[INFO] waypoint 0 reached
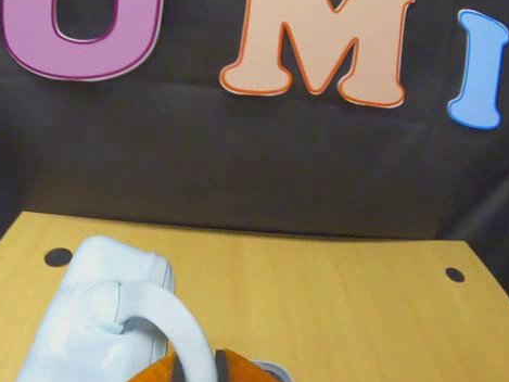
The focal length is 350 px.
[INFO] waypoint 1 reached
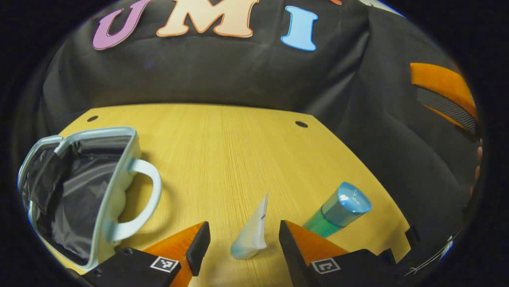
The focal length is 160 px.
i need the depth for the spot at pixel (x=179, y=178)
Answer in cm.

approximately 26.3 cm

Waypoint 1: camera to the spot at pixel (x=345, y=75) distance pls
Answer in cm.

approximately 67.1 cm

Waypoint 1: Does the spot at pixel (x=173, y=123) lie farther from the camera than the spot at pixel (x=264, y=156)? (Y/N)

Y

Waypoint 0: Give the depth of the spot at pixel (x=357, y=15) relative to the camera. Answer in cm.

approximately 49.0 cm

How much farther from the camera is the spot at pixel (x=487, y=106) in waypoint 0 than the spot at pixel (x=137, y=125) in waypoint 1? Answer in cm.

23.9 cm

